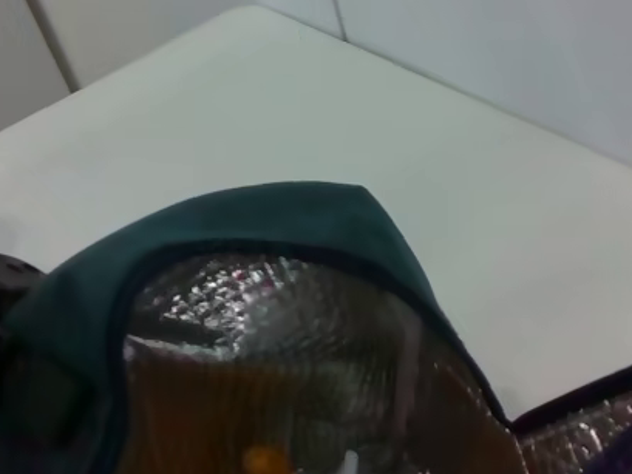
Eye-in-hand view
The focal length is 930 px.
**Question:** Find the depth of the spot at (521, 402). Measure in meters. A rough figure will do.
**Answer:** 0.43 meters

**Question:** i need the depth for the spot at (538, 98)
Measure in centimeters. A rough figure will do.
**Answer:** 55 centimeters

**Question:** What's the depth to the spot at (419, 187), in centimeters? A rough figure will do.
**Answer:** 56 centimeters

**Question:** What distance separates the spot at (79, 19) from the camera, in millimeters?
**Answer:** 1226 millimeters

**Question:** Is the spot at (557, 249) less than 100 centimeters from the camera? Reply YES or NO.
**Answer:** YES

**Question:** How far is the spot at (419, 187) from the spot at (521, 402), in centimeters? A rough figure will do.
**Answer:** 17 centimeters

